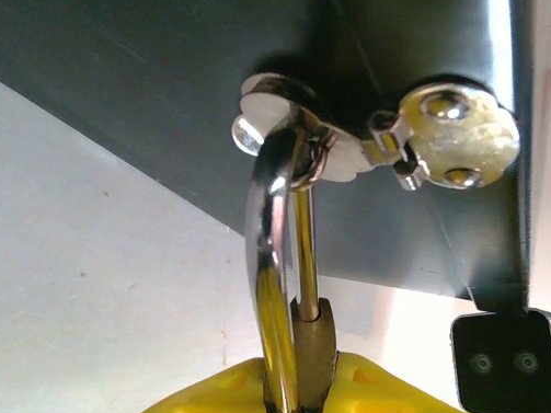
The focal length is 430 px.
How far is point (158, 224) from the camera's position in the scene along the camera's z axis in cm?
11.7

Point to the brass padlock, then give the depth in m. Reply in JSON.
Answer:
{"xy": [321, 346], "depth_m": 0.080}

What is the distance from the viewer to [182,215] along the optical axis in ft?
0.407

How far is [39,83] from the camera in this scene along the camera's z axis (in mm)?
78

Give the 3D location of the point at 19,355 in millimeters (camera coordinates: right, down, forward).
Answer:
(-53, 31, 88)

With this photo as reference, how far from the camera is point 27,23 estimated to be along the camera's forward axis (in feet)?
0.204

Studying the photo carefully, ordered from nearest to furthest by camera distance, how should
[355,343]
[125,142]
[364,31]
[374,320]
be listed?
[364,31]
[125,142]
[355,343]
[374,320]

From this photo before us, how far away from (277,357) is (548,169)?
0.607m

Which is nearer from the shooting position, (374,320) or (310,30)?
(310,30)

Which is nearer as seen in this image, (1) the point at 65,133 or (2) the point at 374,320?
(1) the point at 65,133

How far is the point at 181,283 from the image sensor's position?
4.95 inches

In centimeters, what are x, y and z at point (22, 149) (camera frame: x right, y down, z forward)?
(-5.0, -1.1, 8.6)

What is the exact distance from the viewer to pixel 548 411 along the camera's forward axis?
15.6 cm

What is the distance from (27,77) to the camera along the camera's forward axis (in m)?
0.077

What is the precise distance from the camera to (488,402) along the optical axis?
169mm

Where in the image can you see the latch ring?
(271, 240)

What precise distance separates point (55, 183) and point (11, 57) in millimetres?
28

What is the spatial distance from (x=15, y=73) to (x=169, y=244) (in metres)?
0.057

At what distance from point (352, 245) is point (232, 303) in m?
0.052
